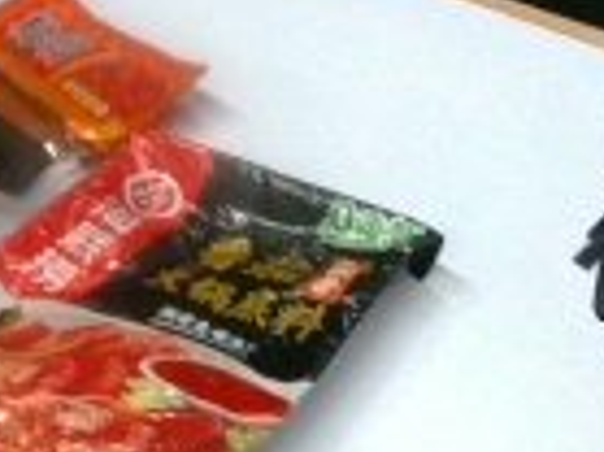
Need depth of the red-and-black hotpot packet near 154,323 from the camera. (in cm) 34.9 centimetres
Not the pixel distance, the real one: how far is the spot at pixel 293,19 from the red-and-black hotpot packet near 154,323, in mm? 300 millimetres
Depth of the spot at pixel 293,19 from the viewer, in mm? 594 millimetres
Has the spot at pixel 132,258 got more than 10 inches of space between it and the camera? yep
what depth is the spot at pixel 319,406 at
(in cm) 34.8 centimetres
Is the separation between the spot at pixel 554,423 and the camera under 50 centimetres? yep
